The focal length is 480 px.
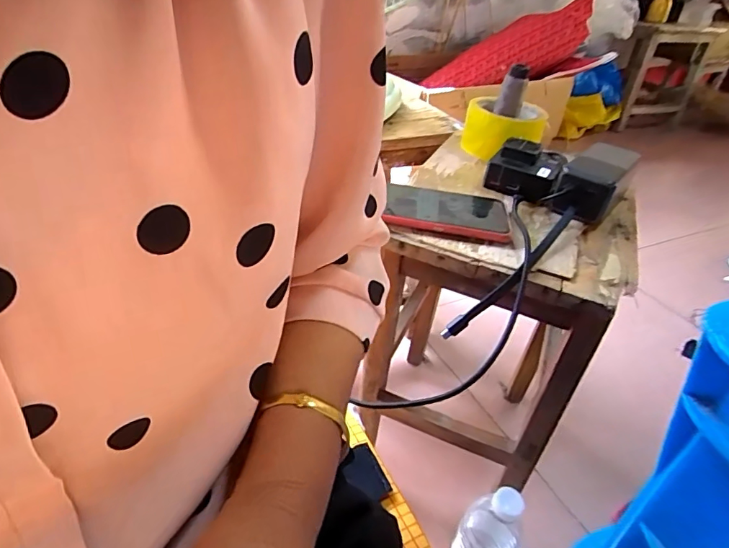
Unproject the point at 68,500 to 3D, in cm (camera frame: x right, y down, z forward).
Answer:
(-11.8, 9.0, 18.7)

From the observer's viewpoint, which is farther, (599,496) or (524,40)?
(524,40)

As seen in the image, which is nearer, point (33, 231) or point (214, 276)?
point (33, 231)

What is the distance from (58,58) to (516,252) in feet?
1.27

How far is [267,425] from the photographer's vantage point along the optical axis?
0.754ft

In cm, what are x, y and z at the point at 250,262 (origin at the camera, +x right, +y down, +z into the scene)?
(-4.5, -0.5, 18.2)

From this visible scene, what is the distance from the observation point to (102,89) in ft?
0.43

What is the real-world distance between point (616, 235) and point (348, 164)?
378 mm

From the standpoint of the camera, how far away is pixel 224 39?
14.7 centimetres

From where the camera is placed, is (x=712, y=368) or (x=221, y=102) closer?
(x=221, y=102)

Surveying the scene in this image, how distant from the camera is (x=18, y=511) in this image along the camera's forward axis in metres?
0.18

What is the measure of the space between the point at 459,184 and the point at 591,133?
217.8 centimetres

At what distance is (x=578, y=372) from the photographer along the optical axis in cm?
46.4

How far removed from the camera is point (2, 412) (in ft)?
0.47

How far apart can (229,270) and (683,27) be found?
9.286ft

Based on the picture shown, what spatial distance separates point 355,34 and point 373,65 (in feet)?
0.05

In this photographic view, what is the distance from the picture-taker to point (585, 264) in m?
0.45

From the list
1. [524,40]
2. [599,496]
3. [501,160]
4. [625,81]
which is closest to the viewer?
[501,160]

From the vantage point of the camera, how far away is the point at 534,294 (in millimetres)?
422

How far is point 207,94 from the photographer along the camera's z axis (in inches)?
6.08

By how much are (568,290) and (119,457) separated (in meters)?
0.36

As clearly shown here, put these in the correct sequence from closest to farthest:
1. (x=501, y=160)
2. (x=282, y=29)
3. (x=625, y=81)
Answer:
(x=282, y=29) < (x=501, y=160) < (x=625, y=81)

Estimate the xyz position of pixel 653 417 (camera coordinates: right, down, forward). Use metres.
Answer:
(0.618, 0.305, 1.088)
